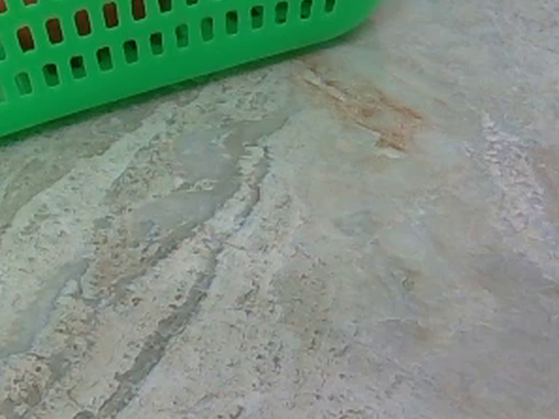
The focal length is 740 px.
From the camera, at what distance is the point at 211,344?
0.15 metres

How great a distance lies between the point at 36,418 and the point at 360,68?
0.461ft

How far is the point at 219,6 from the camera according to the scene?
0.20 metres

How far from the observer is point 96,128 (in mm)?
209

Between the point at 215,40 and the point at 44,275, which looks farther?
the point at 215,40

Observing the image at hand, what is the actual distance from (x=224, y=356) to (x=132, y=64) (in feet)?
0.29

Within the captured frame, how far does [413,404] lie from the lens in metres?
0.14

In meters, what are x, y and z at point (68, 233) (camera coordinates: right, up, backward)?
(-0.052, -0.006, -0.178)

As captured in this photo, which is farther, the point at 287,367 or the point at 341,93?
the point at 341,93

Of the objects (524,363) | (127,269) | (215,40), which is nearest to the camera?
(524,363)

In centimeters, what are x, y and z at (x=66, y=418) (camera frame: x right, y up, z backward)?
(-4.2, -4.1, -14.0)

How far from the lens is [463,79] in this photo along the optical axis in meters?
0.22

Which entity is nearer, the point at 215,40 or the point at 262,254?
the point at 262,254

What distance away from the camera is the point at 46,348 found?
152 mm

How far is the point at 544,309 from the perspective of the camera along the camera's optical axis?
6.24 inches

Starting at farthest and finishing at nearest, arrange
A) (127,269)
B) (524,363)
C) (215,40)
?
(215,40), (127,269), (524,363)

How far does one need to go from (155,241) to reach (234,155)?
3.6 centimetres

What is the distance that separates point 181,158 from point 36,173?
0.128 feet

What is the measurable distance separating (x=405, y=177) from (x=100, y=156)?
0.08 metres

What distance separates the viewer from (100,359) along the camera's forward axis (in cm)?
15.0

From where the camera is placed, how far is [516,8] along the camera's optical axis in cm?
25.2

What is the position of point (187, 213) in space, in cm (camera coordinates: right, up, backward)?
(-2.3, -0.1, -18.3)

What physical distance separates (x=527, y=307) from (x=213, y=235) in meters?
0.07
